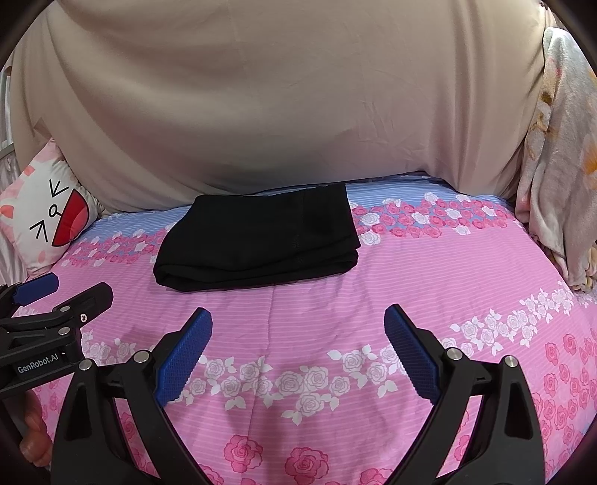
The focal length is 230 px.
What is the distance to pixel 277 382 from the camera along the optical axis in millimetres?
189

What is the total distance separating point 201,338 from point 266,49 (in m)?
0.361

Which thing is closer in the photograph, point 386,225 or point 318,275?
point 318,275

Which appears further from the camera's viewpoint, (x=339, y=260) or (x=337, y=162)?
(x=337, y=162)

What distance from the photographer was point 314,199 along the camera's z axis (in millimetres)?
342

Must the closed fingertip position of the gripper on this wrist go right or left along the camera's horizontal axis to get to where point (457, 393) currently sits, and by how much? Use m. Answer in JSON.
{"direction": "right", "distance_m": 0.049}

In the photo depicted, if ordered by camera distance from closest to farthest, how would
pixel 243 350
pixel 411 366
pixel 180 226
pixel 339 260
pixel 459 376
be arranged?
pixel 459 376
pixel 411 366
pixel 243 350
pixel 339 260
pixel 180 226

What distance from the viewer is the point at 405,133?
0.338 m

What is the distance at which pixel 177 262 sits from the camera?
275 mm

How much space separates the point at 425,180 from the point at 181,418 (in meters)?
0.605

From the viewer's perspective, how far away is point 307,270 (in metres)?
0.284

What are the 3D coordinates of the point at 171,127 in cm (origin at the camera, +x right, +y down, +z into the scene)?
(-21.9, -20.5, 31.8)

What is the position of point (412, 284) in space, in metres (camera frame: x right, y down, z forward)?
(0.148, 0.050, 0.266)

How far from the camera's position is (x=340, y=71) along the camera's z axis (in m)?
0.264

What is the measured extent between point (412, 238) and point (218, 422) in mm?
362

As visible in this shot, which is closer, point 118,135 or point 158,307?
point 158,307

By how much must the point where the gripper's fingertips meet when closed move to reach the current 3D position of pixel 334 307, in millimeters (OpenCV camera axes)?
(42, 36, 127)

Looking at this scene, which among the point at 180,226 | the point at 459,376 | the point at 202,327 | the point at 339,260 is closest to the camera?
the point at 459,376

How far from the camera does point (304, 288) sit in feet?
0.937

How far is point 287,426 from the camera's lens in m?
0.154

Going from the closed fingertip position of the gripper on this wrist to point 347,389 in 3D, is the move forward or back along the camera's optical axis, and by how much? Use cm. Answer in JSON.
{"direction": "forward", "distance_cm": 4.8}

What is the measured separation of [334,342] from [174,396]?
182 mm

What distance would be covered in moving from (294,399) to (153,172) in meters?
0.515

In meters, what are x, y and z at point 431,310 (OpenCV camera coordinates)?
(0.157, 0.077, 0.228)

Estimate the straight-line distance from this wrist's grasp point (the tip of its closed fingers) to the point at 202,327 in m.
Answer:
0.056

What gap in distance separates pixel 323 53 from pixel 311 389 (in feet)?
1.369

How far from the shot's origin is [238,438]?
0.145 metres
